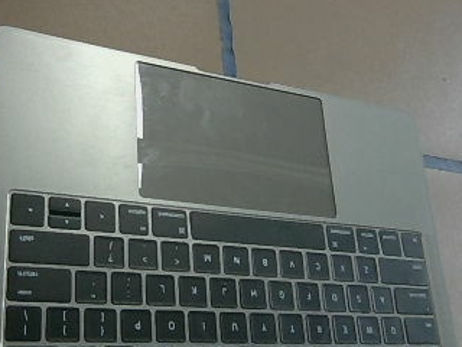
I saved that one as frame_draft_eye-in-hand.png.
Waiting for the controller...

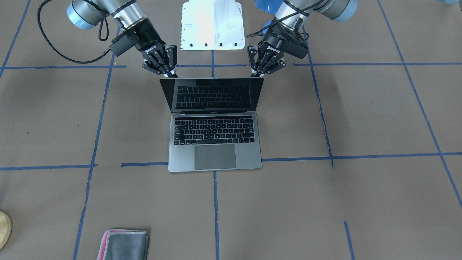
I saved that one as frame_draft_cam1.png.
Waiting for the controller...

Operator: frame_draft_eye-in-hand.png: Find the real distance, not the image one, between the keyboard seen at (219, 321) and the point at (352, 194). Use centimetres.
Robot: 13.7 cm
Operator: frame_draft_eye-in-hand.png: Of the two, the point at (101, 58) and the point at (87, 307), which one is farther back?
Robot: the point at (101, 58)
